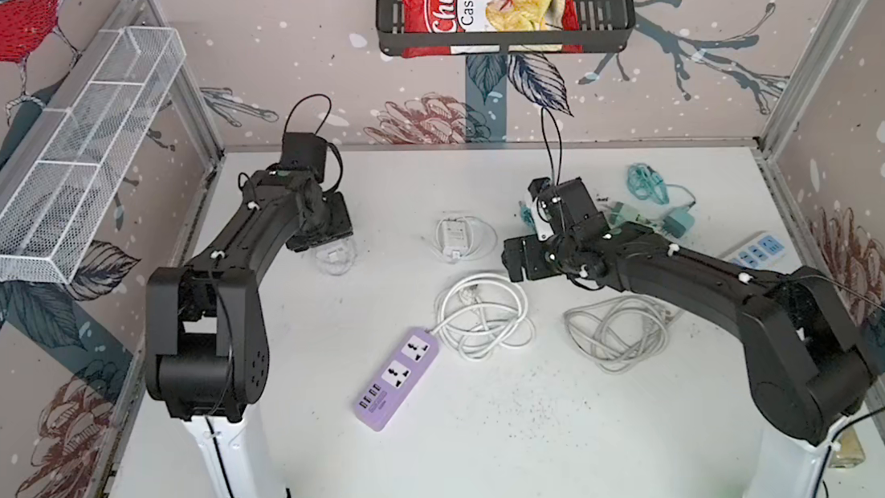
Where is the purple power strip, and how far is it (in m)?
(396, 381), 0.880 m
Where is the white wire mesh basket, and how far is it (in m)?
(53, 215), 0.730 m
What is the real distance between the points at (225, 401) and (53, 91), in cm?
56.6
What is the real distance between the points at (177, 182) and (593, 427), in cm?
92.0
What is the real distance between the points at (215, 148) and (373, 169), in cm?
34.3
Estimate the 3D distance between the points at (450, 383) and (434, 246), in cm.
26.2
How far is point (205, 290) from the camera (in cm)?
55.1
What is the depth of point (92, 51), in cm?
88.2
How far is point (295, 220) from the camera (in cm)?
69.5
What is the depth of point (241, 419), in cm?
54.5
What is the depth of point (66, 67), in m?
0.86
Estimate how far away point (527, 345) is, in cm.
94.1
